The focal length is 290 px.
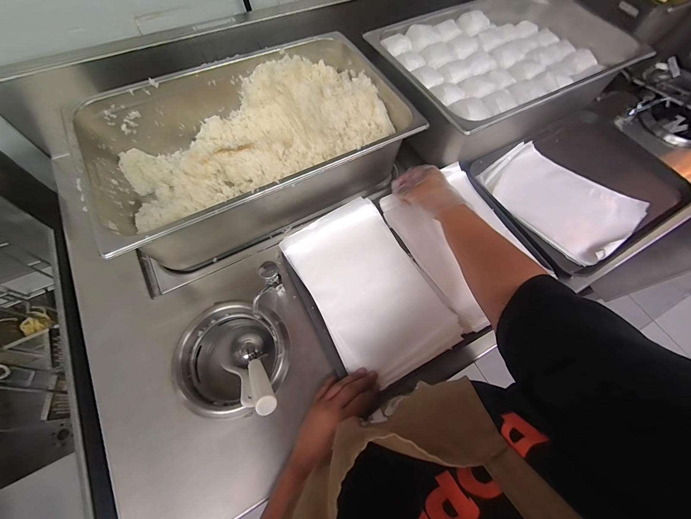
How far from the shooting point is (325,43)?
23.38 inches

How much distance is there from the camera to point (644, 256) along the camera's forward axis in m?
1.05

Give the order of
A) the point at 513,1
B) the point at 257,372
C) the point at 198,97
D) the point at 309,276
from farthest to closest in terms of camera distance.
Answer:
the point at 513,1 > the point at 198,97 > the point at 309,276 > the point at 257,372

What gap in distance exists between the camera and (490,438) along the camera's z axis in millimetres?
235

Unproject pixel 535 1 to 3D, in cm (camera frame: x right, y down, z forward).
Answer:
(45.9, -62.2, 70.7)

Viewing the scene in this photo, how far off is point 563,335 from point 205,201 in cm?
59.8

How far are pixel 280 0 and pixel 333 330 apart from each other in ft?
2.40

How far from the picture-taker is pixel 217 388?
48.1 centimetres

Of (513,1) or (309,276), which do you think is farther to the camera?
(513,1)

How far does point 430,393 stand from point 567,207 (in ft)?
1.66

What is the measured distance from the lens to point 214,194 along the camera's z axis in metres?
0.59

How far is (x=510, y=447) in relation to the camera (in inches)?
8.64

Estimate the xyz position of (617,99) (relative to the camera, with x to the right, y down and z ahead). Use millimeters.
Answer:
(693, -407, 745)

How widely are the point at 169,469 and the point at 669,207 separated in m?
0.99

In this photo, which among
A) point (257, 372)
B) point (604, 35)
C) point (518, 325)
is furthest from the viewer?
point (604, 35)

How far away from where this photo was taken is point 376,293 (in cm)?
48.5

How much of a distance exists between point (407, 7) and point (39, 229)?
1.12 meters

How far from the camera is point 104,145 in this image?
0.52m

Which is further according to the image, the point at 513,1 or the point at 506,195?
the point at 513,1

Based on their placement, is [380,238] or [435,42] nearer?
[380,238]

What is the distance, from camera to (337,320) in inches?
18.39

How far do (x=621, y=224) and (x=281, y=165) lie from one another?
67.0cm

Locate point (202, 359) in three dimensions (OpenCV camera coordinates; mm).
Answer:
(-229, 161, 470)
